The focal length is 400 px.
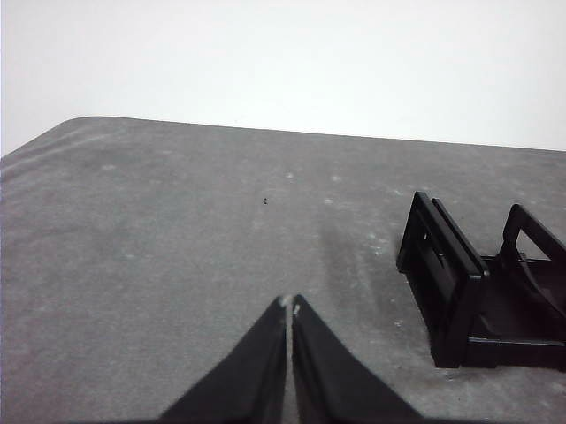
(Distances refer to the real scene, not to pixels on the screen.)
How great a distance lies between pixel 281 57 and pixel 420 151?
28.0cm

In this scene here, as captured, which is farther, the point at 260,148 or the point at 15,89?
the point at 15,89

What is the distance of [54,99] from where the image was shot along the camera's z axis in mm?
699

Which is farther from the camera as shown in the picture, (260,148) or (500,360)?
(260,148)

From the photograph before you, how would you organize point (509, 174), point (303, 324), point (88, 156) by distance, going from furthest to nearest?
point (509, 174), point (88, 156), point (303, 324)

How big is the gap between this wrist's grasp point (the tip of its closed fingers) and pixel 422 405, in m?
0.177

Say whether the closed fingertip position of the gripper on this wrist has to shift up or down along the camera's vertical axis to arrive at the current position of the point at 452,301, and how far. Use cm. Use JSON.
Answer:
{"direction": "down", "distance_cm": 2.9}

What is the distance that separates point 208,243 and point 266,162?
224 millimetres

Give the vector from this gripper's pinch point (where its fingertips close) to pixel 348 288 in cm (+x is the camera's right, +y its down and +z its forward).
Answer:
(5.0, 3.6, 22.5)

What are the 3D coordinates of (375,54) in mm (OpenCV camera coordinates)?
(140, -258, 657)

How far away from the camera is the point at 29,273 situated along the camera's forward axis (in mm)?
334

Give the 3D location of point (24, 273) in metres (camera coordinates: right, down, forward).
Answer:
(-0.219, 0.050, 0.333)

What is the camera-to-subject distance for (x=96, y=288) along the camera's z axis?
0.324m

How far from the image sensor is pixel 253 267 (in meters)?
0.363

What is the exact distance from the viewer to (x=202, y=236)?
401 millimetres

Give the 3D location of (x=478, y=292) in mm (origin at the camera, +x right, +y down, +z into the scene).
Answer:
(116, 50, 248)

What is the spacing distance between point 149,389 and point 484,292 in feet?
0.701

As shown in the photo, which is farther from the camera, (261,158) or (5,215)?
(261,158)

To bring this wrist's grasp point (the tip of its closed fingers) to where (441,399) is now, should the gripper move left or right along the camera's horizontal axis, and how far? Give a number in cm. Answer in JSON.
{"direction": "right", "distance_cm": 9.5}

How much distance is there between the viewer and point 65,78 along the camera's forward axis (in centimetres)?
68.2

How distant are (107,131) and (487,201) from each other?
57.8cm

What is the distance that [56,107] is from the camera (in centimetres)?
70.7

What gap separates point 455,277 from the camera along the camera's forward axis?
11.29 inches

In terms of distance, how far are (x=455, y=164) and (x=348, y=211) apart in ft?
0.868

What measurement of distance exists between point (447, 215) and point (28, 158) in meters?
0.527

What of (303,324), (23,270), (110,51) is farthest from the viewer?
(110,51)

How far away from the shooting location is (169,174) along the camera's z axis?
52.4 cm
